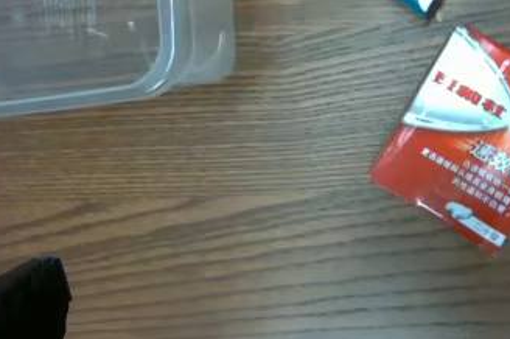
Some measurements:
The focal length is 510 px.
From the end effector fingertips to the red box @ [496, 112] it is 16.8 cm.
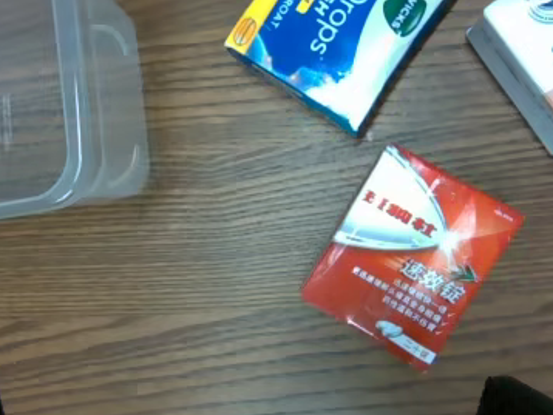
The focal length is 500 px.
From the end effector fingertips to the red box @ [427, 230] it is 16.8 cm.
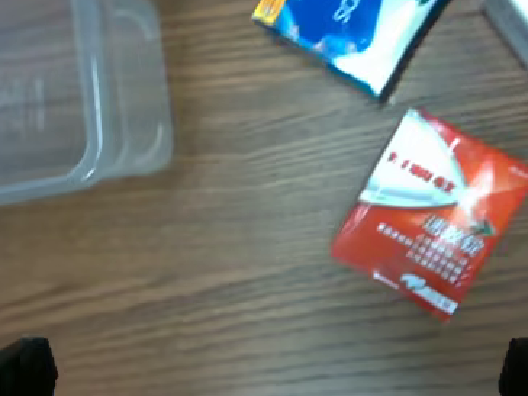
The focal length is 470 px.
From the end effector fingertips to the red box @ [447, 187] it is 16.6 cm.
